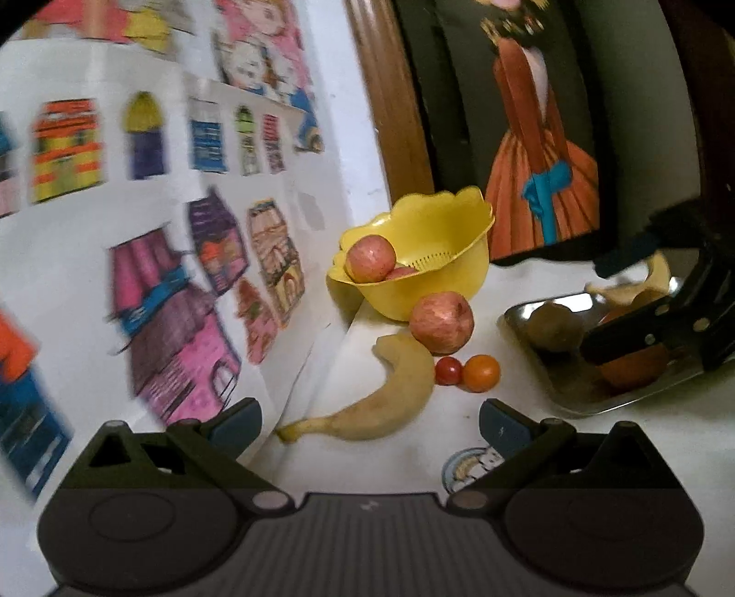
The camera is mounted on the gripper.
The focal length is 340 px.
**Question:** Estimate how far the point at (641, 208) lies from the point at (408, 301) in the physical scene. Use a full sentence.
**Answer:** A straight line from the point at (408, 301) to the point at (641, 208) would be 1.368 m long.

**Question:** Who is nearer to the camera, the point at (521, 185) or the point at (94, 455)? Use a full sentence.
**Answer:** Checking the point at (521, 185) against the point at (94, 455), the one with less depth is the point at (94, 455).

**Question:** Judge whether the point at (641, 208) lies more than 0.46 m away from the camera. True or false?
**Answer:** True.

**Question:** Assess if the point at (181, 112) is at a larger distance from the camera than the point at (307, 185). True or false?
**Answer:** False.

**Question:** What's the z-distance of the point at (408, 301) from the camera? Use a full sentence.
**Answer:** In this image, the depth of the point at (408, 301) is roughly 0.374 m.

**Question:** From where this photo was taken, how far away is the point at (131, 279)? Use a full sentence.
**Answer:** The estimated depth of the point at (131, 279) from the camera is 0.135 m.

